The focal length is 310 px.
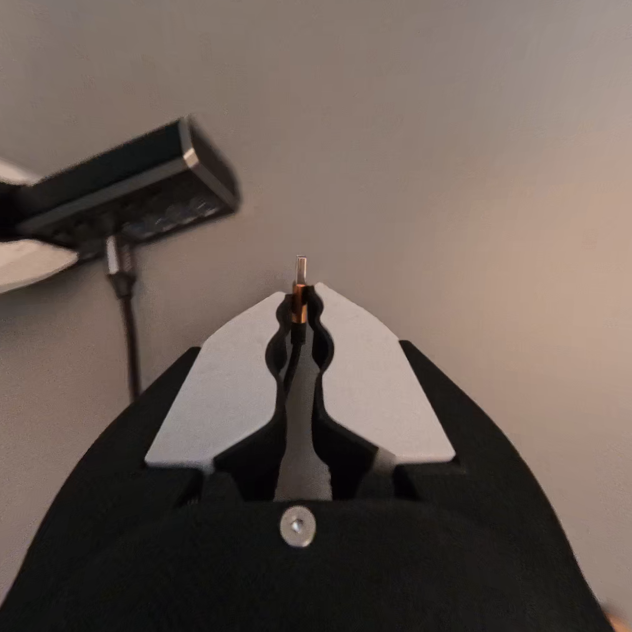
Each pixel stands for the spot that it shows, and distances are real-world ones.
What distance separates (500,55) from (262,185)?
0.131 metres

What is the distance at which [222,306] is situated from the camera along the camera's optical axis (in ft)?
0.572

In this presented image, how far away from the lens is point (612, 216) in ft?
0.465

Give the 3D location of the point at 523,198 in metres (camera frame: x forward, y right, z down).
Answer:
(0.148, 0.095, -0.055)

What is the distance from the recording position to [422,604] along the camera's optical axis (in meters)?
0.044

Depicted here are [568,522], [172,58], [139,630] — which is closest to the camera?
[139,630]

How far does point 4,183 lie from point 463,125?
0.224m

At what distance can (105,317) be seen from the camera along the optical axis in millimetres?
188

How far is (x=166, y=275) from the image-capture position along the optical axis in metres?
0.181

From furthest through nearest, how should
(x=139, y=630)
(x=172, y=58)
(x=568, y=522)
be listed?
(x=172, y=58), (x=568, y=522), (x=139, y=630)

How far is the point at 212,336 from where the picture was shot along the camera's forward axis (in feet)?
0.319

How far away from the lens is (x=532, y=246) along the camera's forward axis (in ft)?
0.483

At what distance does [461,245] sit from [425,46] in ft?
0.339

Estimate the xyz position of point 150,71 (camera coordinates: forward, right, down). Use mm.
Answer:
(185, -105, -153)

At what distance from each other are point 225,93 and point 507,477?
0.714 ft

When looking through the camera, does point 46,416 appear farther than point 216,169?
Yes

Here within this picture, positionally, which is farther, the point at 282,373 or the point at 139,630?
the point at 282,373

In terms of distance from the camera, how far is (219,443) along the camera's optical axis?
0.067 meters

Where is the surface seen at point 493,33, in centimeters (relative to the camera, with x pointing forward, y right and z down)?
(15.1, 8.4, -13.7)

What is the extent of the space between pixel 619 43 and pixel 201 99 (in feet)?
0.677

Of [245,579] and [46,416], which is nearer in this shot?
[245,579]

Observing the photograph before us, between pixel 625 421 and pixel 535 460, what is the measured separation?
1.55 inches

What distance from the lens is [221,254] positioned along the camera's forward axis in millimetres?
175
